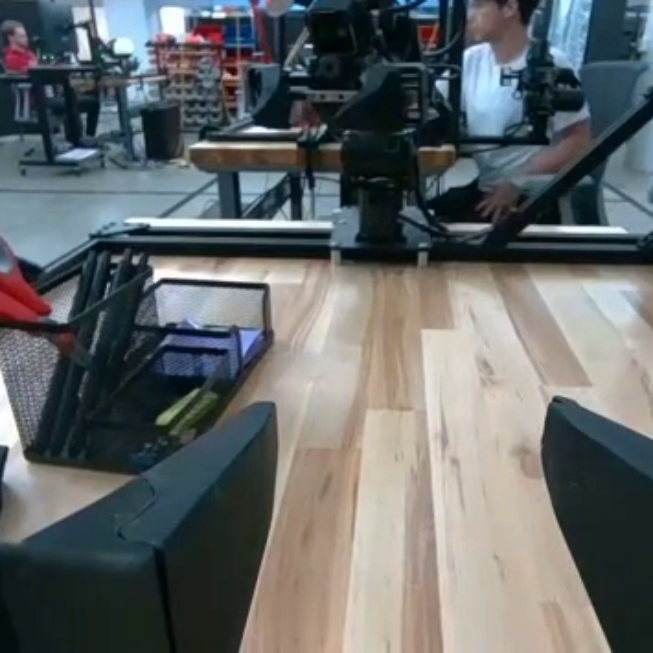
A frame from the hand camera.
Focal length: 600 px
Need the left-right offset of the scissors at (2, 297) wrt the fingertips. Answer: Approximately 21.5 centimetres to the left.
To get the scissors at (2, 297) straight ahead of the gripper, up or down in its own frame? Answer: Go down.
